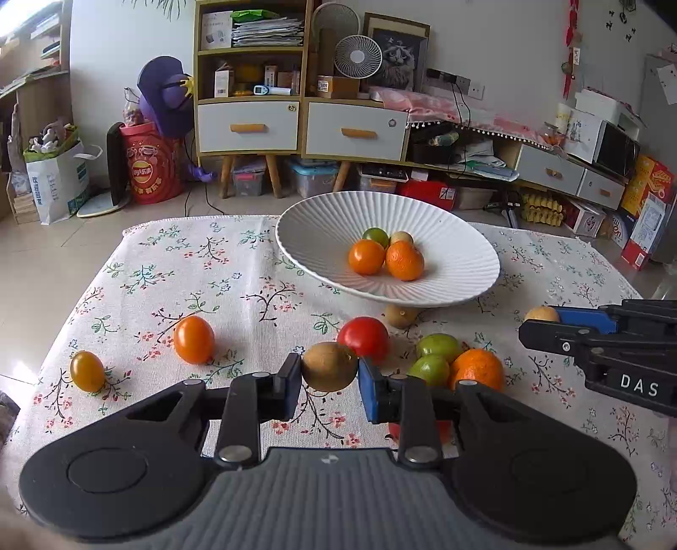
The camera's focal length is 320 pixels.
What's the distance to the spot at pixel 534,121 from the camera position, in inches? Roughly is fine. 45 inches
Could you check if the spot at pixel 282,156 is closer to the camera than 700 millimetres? nope
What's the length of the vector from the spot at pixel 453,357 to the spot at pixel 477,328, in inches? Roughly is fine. 2 inches
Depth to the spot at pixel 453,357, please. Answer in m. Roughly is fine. 0.20 metres
